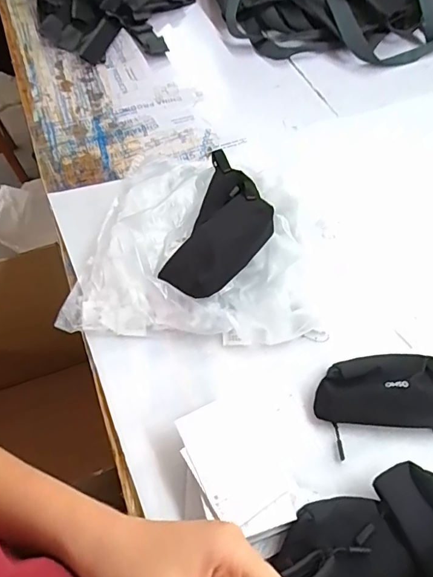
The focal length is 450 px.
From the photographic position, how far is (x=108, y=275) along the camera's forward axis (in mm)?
655

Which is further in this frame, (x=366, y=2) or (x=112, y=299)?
(x=366, y=2)

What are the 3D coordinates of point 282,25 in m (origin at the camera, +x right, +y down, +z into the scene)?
(0.172, -0.693, 1.158)

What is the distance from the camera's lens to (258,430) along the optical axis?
1.864ft

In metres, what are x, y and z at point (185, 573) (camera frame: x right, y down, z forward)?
(-0.016, 0.148, 0.236)

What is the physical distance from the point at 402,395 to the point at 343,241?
29.0 centimetres

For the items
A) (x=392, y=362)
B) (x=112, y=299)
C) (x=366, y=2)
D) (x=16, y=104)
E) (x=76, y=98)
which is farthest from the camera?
(x=16, y=104)

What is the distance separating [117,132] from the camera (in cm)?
92.3

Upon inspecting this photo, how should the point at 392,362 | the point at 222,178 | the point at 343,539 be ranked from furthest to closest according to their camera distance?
the point at 222,178
the point at 392,362
the point at 343,539

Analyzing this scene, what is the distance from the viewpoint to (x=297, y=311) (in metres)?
0.599

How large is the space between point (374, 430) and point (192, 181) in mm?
448

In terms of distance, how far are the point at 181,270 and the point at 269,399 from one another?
0.209 meters

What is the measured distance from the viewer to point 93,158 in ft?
2.845

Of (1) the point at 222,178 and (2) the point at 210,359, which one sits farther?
(1) the point at 222,178

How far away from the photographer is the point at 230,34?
1162 mm

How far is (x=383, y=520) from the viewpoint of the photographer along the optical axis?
482mm

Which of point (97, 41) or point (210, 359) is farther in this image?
point (97, 41)

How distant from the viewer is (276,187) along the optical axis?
0.723 m

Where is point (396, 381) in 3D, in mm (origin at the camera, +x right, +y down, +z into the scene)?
(226, 116, 567)

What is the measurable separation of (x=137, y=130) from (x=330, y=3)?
612 mm

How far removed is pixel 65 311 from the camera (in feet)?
2.134

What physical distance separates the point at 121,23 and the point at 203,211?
787mm

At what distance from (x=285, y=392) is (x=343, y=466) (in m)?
0.111
